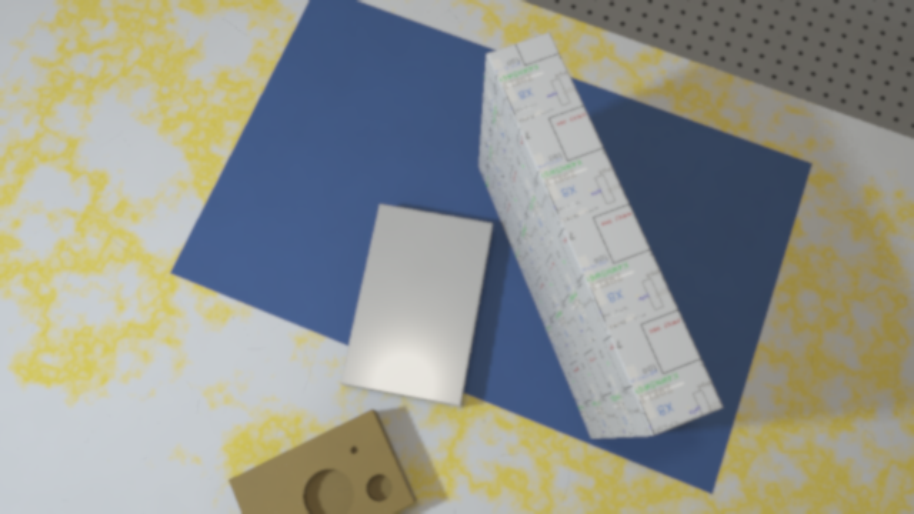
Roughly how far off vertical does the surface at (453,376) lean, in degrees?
around 90 deg

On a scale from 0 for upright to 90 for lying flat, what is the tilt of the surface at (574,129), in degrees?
around 90 deg

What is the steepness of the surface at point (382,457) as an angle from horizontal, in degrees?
around 0 deg

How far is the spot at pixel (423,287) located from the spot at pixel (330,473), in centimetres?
around 14 centimeters

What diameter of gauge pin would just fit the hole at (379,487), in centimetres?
around 2 centimeters

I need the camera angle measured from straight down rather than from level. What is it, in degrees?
around 14 deg

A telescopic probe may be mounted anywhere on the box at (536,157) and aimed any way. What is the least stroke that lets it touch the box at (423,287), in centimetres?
around 1 centimeter

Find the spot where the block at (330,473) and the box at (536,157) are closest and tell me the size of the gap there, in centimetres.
around 13 centimeters

